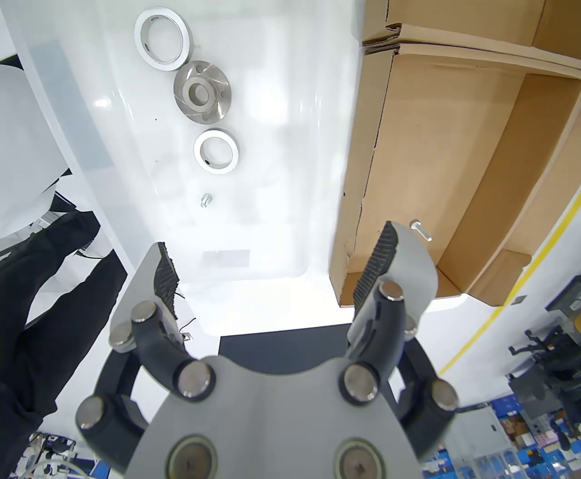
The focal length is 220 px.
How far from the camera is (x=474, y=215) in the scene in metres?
0.326

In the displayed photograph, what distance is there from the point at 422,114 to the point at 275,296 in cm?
35.9

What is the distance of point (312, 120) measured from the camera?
24.0 cm

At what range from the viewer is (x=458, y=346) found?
2480 mm

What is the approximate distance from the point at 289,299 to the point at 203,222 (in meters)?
0.224

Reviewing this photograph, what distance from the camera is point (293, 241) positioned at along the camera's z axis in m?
0.346

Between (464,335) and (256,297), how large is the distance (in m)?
2.827

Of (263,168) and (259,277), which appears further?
(259,277)

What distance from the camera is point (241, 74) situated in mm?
206

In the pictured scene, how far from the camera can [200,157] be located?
245mm

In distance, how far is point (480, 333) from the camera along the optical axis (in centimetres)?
232.6

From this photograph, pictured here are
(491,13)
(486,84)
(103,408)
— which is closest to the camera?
(103,408)

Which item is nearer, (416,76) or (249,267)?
(416,76)

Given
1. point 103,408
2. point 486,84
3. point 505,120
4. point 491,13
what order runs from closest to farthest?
point 103,408, point 491,13, point 486,84, point 505,120

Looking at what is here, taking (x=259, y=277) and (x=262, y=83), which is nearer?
(x=262, y=83)

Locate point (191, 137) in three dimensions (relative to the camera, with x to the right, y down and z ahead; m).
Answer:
(-0.113, -0.113, 0.236)

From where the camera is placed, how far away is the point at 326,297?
0.442 meters

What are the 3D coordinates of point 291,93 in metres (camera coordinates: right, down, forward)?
(0.000, -0.152, 0.222)

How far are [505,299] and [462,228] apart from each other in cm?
14.9

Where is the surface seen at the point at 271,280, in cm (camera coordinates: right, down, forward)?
(-3.8, 7.3, 39.6)

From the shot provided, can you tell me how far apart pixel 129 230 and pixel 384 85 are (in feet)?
0.963

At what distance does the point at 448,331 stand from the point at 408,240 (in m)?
2.808

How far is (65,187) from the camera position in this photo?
56.2 cm
